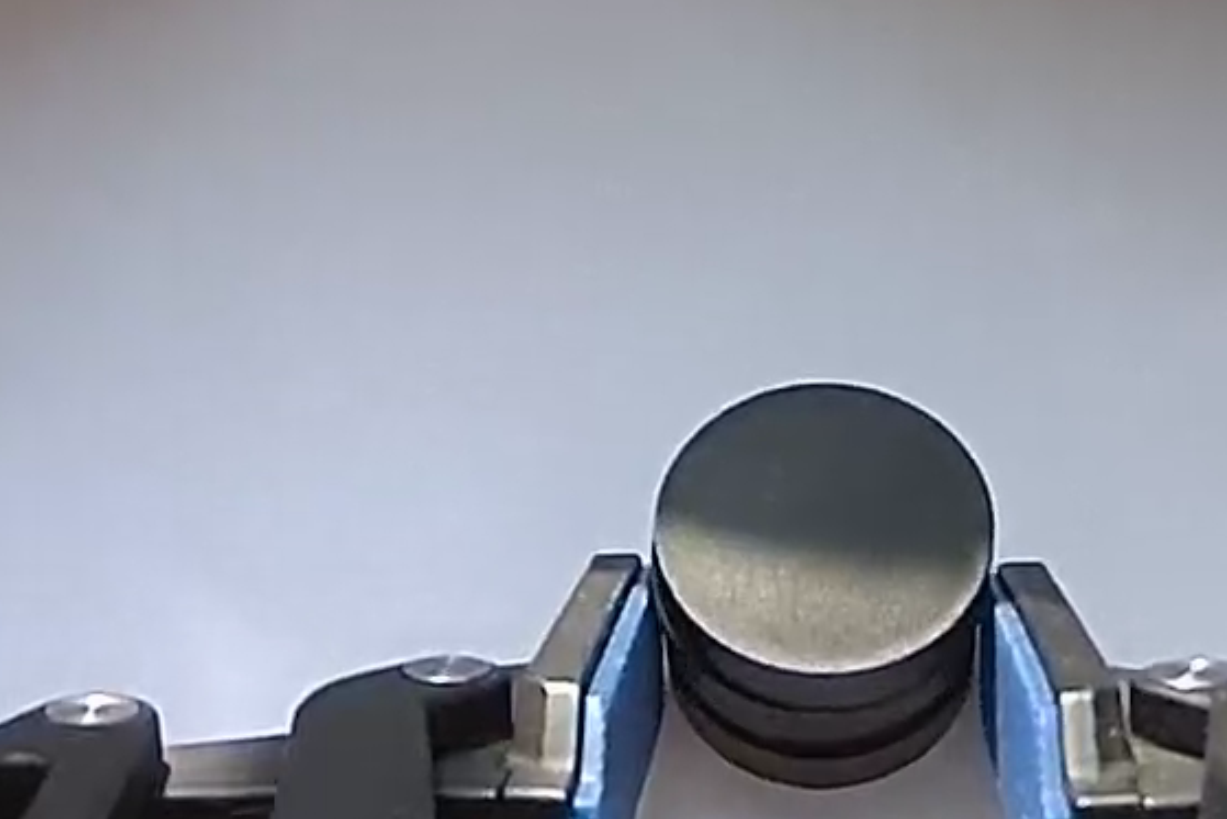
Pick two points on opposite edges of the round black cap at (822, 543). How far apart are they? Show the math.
Physical span: about 4.1 cm
Endpoints: (822, 385), (822, 784)
Apparent span = 784 - 385 = 399 px
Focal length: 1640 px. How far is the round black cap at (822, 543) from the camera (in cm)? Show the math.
Distance from the camera = focal length * physical span / apparent span = 1640 * 4.1 / 399 = 16.9 cm
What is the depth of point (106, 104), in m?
0.23
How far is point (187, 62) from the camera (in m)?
0.23
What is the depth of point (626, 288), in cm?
20.5
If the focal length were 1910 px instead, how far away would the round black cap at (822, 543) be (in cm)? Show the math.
Distance from the camera = focal length * physical span / apparent span = 1910 * 4.1 / 399 = 19.6 cm
